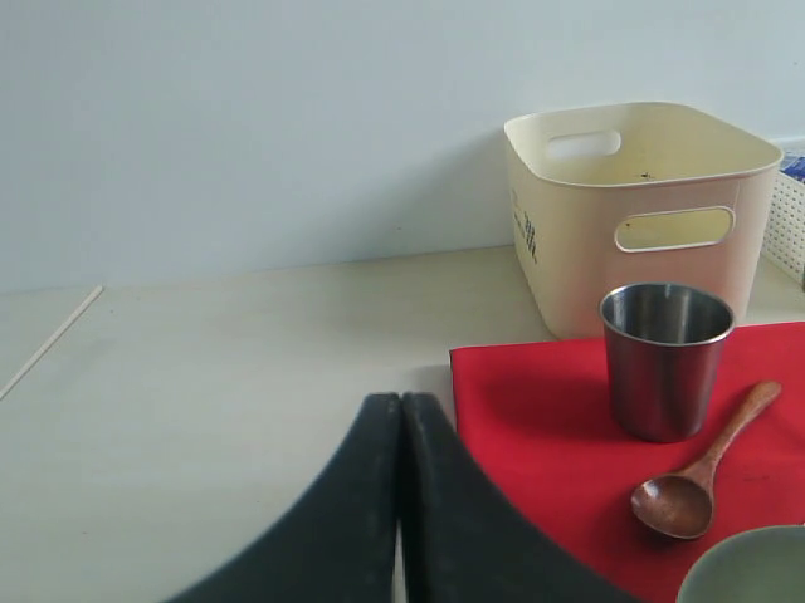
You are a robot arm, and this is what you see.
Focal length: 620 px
Q1. How big is the cup at (x=667, y=329) along its longest side (inches)?
A1. About 3.8 in

